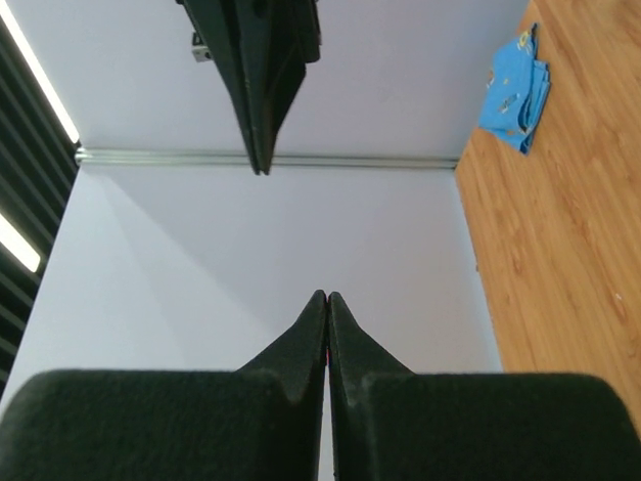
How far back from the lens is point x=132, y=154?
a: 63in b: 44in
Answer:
b
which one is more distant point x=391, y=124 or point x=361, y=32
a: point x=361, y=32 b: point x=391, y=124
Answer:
b
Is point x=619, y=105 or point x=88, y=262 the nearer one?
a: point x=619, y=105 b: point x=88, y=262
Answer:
a
